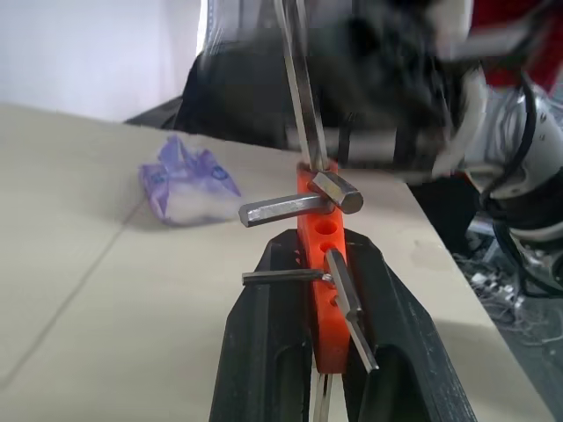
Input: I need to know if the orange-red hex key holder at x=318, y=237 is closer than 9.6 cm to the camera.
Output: Yes.
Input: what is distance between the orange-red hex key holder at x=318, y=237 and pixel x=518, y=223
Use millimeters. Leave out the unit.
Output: 246
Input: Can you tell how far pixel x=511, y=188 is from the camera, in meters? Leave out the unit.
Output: 0.243
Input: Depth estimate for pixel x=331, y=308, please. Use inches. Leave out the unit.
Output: 2.6
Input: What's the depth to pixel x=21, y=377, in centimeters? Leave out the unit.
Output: 22.1
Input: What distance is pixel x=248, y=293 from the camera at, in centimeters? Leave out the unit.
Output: 6.8
